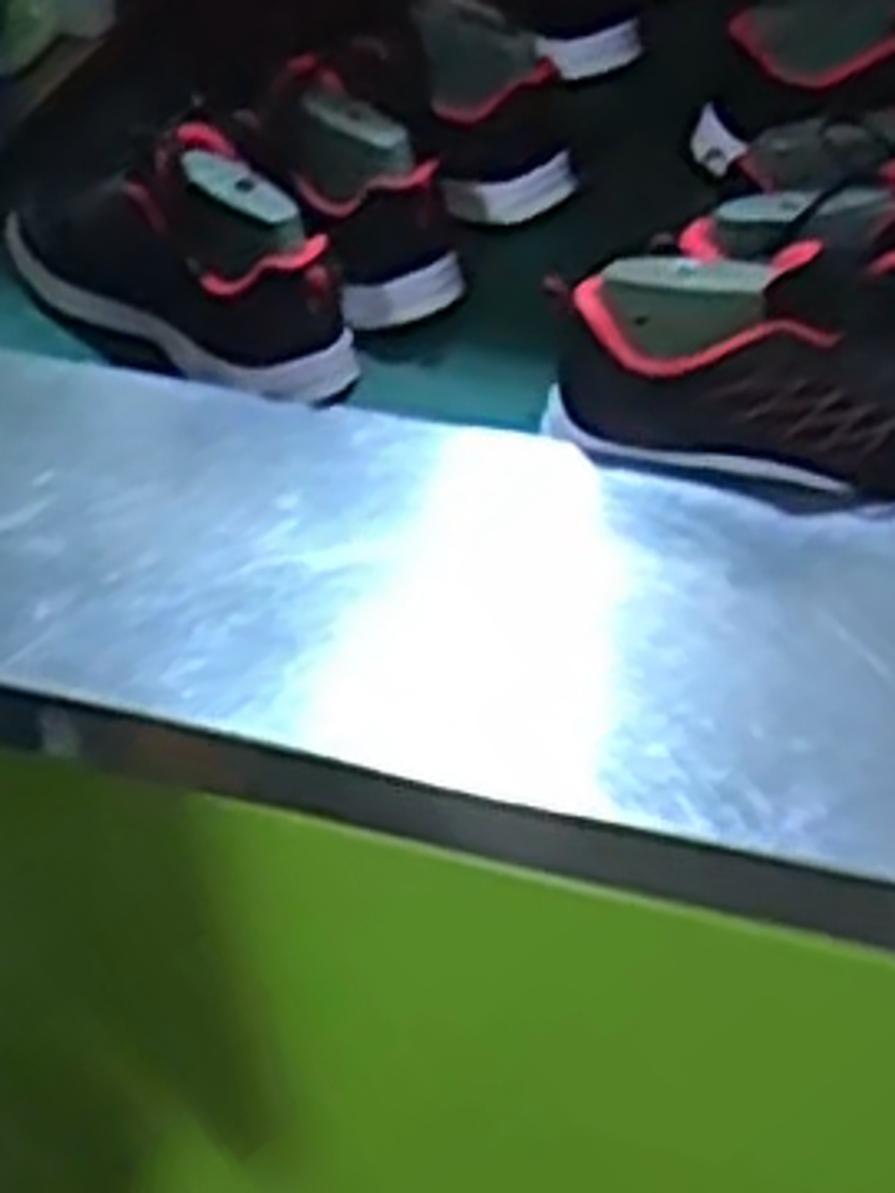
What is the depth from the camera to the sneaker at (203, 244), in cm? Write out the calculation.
Opposite edges: (176, 123), (326, 403)
Actual span across the line of sight ≈ 17.0 cm
Span in the image = √((326 − 176)² + (403 − 123)²) = 318 px
Focal length ≈ 1980 px
Depth = focal length × actual span / span in the image = 1980 × 17.0 / 318 = 105.8 cm
